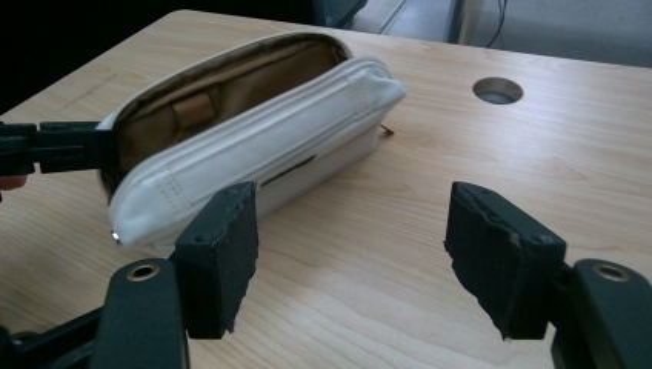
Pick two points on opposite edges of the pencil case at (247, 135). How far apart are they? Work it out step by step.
True size ~ 12.1 cm
Opposite edges: (213, 57), (279, 206)
Size in the image = sqrt((279 - 213)**2 + (206 - 57)**2) = 163 px
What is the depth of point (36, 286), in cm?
25.6
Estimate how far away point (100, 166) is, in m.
0.205
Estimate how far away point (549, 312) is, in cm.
6.9
